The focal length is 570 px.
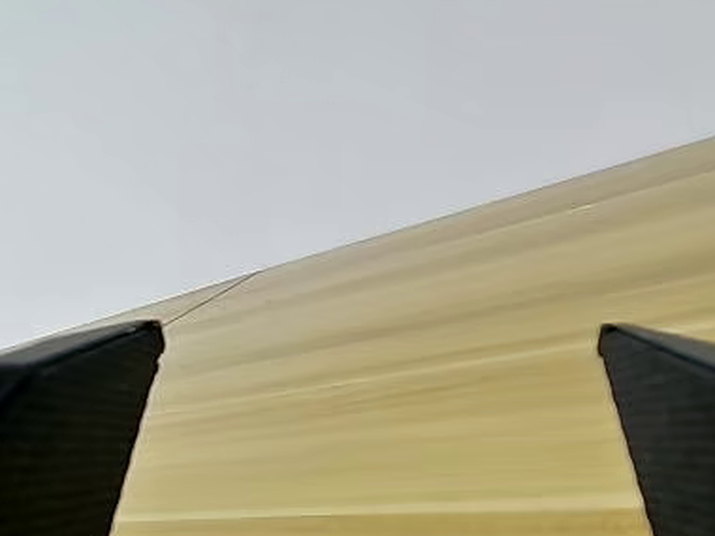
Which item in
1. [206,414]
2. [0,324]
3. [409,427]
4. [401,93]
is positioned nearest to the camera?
[409,427]

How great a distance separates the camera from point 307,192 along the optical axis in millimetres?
660

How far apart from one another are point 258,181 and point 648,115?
41.6 centimetres

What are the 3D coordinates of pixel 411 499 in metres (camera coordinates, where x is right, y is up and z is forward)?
(0.022, -0.094, 0.230)

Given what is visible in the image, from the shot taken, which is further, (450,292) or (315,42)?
(315,42)

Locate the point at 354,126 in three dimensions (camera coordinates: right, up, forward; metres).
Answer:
(-0.003, 0.152, 0.614)

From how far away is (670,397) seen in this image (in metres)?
0.07

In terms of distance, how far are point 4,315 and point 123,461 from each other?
0.89m

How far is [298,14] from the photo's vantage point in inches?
23.12

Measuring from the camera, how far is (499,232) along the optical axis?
516mm

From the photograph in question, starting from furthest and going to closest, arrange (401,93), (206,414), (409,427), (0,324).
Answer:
(0,324) → (401,93) → (206,414) → (409,427)

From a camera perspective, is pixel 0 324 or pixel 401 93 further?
pixel 0 324

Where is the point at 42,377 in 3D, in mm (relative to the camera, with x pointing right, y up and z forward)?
(-37, -13, 67)

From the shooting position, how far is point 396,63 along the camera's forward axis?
57.4 cm

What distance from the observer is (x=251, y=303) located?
61.8cm

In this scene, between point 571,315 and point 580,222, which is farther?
point 580,222

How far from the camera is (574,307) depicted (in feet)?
1.10

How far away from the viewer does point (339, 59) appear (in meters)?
0.59

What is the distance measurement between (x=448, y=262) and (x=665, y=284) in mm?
202

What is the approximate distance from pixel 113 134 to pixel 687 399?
29.12 inches

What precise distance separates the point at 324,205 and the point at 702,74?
0.39 metres

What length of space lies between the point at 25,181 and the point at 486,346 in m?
0.68

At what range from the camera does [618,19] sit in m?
0.49
